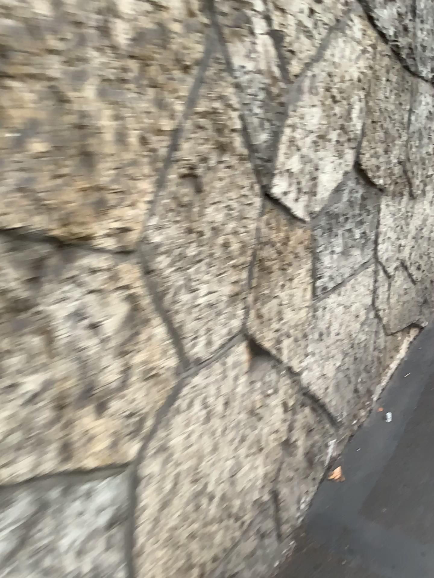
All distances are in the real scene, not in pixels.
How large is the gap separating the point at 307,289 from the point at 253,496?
1.82 ft

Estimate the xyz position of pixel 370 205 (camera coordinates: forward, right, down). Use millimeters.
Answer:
(1597, 515, -258)

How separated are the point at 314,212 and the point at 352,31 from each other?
0.48m

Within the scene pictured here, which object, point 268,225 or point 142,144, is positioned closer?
point 142,144

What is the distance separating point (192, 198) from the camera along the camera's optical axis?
0.84 metres

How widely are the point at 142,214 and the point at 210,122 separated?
231 millimetres

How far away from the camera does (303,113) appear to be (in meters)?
1.11

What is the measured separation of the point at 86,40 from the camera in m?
0.62

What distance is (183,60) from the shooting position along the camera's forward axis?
77 centimetres

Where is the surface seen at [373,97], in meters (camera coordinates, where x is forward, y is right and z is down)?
(1.43, 0.47, -0.56)

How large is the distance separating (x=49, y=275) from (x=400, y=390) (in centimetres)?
174

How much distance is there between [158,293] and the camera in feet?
2.68

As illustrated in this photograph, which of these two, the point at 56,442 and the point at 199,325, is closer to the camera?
the point at 56,442

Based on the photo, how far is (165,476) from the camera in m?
0.91

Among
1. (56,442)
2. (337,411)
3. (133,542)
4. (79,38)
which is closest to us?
(79,38)

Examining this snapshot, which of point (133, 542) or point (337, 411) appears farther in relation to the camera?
point (337, 411)

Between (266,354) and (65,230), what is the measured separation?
0.67 m

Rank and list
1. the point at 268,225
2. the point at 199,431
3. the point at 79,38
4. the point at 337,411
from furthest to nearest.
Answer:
1. the point at 337,411
2. the point at 268,225
3. the point at 199,431
4. the point at 79,38

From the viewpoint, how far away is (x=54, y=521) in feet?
2.33

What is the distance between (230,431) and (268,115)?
70 centimetres

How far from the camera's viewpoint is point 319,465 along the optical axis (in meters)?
1.60

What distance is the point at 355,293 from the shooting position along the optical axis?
1590 mm

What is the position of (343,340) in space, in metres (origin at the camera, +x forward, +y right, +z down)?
(1.59, 0.42, 0.19)
